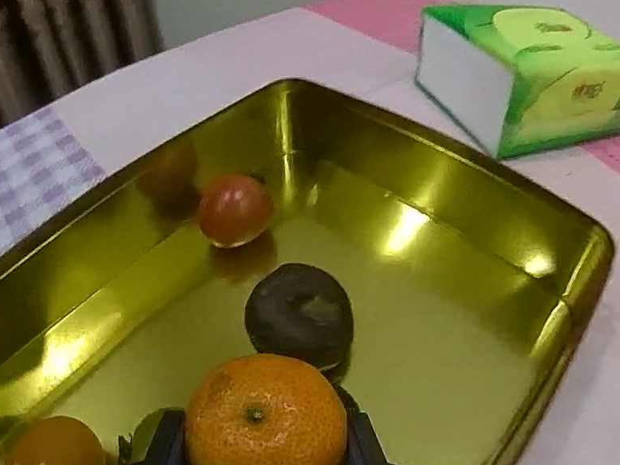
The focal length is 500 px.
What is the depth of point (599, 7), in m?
0.294
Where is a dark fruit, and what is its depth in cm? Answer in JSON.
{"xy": [298, 313], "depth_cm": 17.0}
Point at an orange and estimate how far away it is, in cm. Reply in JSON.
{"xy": [267, 418], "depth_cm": 10.0}
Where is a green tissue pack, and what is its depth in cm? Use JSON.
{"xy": [525, 81], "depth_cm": 21.3}
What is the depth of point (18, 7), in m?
0.773
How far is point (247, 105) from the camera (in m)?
0.221
